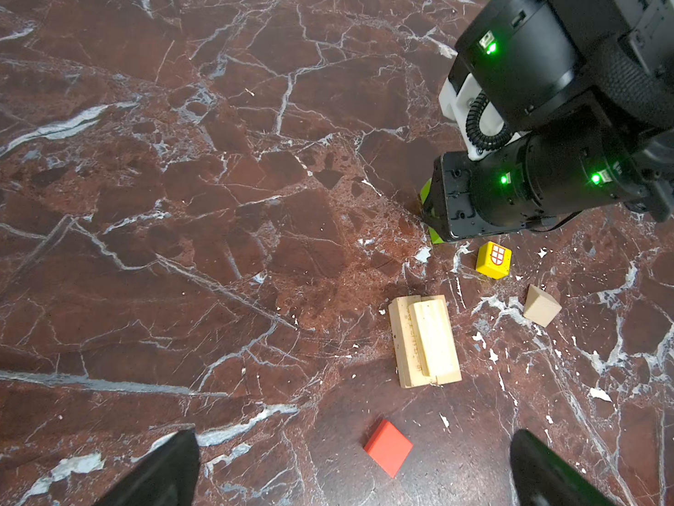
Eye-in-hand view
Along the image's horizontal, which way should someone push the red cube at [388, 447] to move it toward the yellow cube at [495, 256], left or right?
right
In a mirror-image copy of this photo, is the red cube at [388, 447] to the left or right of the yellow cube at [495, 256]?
right
